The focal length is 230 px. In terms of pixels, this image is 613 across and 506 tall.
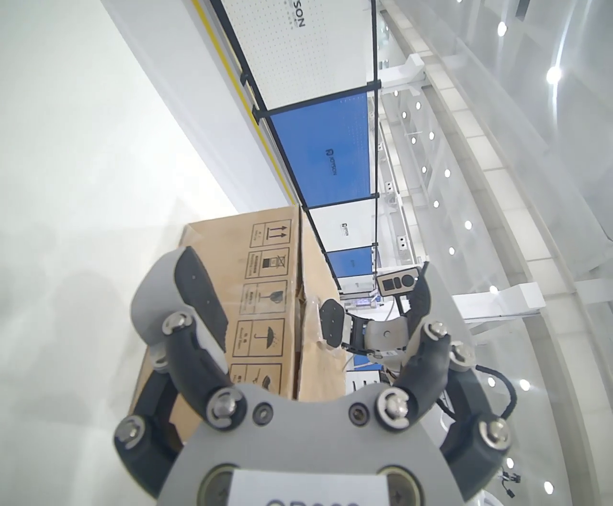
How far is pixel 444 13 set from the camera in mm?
5276

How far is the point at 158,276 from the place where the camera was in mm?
85

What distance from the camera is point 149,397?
2.85 inches

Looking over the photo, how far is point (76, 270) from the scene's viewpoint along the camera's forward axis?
0.589 ft

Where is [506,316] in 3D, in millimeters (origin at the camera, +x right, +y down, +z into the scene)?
(4533, 1470, 5074)

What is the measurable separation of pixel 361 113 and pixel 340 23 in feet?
2.391

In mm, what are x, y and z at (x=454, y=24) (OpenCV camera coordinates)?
(3566, -5692, 5120)

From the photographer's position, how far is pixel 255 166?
6.532ft

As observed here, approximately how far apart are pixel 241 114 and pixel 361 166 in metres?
1.446

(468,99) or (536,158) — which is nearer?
(536,158)

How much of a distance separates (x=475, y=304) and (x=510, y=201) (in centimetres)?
250.3

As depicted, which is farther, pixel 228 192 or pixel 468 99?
pixel 468 99

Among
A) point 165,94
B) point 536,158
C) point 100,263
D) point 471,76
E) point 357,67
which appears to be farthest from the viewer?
point 471,76

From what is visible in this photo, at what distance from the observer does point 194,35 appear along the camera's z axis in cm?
131.0

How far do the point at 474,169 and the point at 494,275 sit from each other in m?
2.775

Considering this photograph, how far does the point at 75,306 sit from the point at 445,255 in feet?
24.968

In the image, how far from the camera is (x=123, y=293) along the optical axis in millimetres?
218

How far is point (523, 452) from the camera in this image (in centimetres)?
457.7

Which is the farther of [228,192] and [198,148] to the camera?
[228,192]

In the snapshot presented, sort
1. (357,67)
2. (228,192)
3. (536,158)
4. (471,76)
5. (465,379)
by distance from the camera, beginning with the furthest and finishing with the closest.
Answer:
(471,76)
(536,158)
(357,67)
(228,192)
(465,379)

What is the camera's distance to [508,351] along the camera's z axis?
17.541 ft

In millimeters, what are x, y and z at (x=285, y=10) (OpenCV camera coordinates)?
(-181, -1672, 1465)

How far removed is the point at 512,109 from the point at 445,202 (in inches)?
99.58
